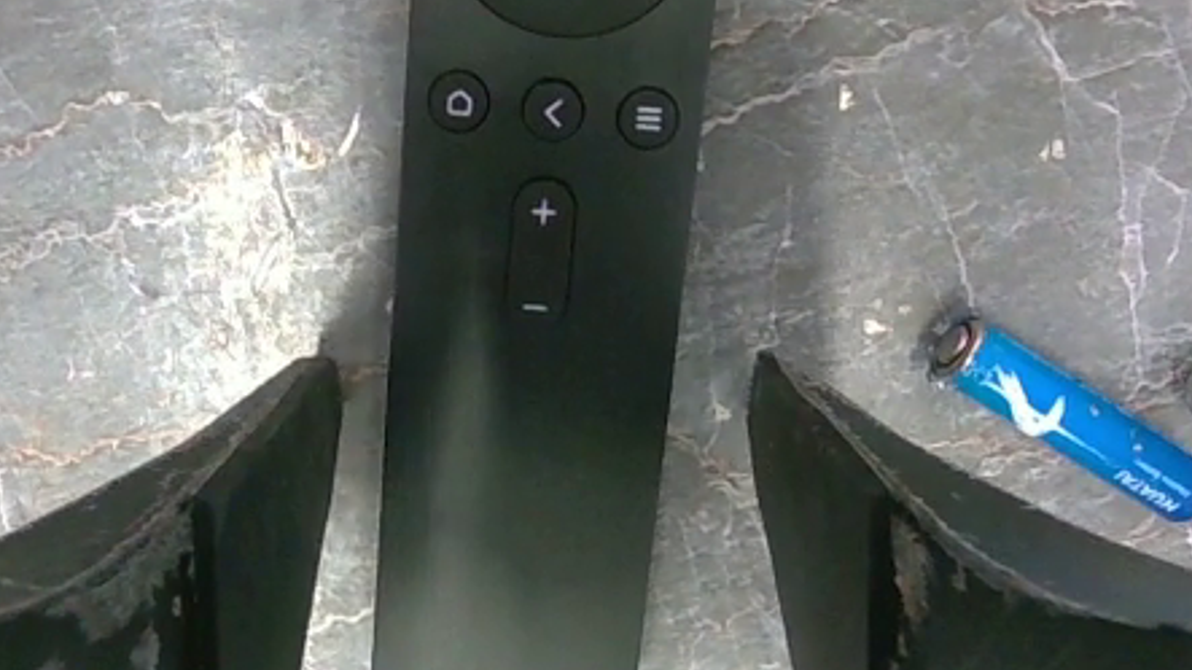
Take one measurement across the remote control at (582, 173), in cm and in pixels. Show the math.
Real size ≈ 3.7 cm
Edges: (403, 161), (696, 181)
Apparent size = √((696 − 403)² + (181 − 161)²) = 294 px
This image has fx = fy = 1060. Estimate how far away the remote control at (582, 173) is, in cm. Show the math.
Depth = focal length × real size ÷ apparent size = 1060 × 3.7 ÷ 294 = 13.3 cm
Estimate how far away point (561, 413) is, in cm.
14.1
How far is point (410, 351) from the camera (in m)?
0.14
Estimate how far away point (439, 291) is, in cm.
13.7
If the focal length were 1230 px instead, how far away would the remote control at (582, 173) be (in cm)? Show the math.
Depth = focal length × real size ÷ apparent size = 1230 × 3.7 ÷ 294 = 15.5 cm
